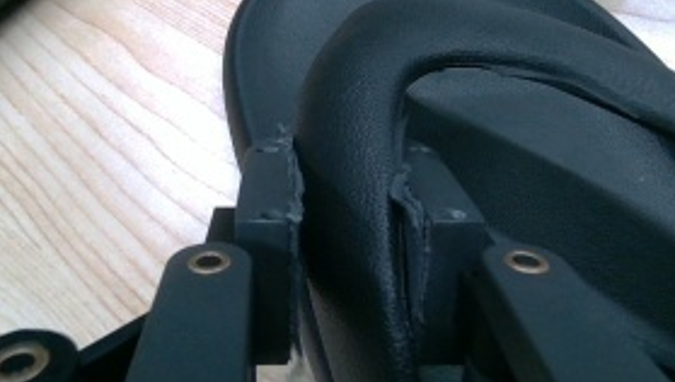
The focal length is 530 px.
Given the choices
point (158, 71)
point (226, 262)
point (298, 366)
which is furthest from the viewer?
point (158, 71)

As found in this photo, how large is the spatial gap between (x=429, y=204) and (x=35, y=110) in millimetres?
159

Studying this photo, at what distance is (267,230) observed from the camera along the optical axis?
0.075 metres

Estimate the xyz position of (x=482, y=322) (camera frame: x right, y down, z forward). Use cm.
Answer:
(1.9, 1.7, 7.2)

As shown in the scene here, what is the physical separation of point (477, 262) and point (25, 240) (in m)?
0.142

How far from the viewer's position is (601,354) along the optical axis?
0.186ft

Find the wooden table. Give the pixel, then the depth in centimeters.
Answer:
(22,163), 16.9 centimeters

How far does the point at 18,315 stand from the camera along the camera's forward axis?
14.7 centimetres

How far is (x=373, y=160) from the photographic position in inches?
3.52

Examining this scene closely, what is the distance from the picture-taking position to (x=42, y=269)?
15.3cm

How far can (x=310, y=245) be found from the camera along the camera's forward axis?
90 mm

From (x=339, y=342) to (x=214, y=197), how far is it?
84 millimetres

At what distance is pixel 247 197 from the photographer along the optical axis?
80 mm

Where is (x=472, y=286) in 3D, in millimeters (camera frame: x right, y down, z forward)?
(18, 13, 74)

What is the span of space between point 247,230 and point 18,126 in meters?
0.145

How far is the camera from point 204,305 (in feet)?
0.204

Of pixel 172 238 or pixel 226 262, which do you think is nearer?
pixel 226 262

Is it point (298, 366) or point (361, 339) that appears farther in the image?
point (298, 366)
